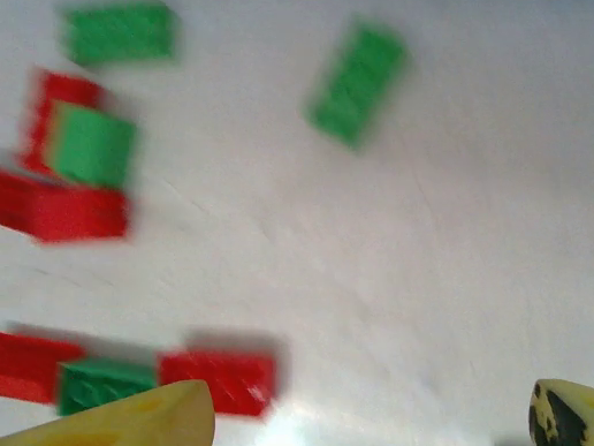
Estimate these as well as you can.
If you're looking at the red lego at (x=225, y=376) in the image and want to look at the green lego at (x=357, y=82) next, which way do you shift your gaze, left or right?
right
If I'm facing the camera, should I look to my right or left of the red lego at (x=225, y=376) to find the green lego at (x=357, y=82)?
left
